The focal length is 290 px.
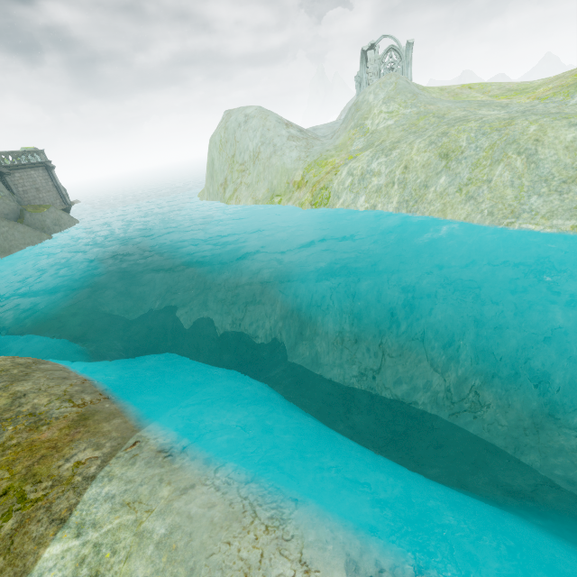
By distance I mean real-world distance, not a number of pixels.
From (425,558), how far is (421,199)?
15.7 metres

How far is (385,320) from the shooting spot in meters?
13.8

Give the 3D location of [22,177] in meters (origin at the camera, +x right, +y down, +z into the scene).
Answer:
(-30.00, -12.58, 32.59)

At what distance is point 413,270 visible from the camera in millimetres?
14016

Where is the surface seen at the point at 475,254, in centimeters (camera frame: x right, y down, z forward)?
(815, -147, 1257)

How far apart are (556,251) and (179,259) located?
28.3 metres

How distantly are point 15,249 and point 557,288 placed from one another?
126 ft

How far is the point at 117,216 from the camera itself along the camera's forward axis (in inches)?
2032

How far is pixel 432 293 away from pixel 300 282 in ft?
23.6

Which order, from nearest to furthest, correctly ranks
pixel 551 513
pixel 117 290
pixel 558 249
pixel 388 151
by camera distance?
pixel 551 513, pixel 558 249, pixel 388 151, pixel 117 290

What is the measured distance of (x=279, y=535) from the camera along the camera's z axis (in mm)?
4086

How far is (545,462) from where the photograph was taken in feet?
28.3

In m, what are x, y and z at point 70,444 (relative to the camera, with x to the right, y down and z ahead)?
(-4.23, 3.02, 5.61)

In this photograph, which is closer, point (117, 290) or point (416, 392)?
point (416, 392)

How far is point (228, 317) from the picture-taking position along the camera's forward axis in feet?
71.3

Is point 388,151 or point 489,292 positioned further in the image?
point 388,151

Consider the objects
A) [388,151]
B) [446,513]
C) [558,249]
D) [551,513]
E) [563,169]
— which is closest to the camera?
[446,513]

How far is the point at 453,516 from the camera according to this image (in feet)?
15.0

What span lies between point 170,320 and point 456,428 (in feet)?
66.5

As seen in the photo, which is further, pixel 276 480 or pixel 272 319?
pixel 272 319

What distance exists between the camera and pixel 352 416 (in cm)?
1277

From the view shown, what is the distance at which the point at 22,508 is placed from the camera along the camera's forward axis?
180 inches

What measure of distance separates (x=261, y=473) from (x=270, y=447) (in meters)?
0.77
